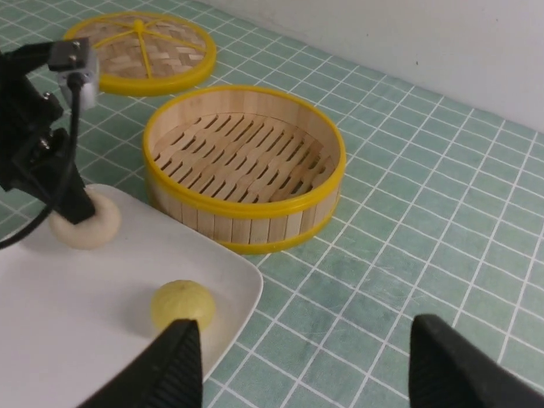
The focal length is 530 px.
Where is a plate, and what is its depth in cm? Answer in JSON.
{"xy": [27, 328], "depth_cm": 45.8}
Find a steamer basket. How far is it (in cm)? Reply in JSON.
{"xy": [245, 147], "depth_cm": 64.2}
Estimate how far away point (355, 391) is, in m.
0.456
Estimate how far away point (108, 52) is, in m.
0.759
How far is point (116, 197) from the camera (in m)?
0.561
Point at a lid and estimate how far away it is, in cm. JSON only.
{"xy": [154, 48], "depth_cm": 77.6}
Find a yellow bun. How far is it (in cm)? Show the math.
Location: (182, 301)
Edges: (151, 305), (215, 305)
Size in the image = 215 - 151 = 64 px
Physical size ≈ 5.5 cm
Distance = focal length × physical size / size in the image = 530 × 5.5 / 64 = 45.5 cm
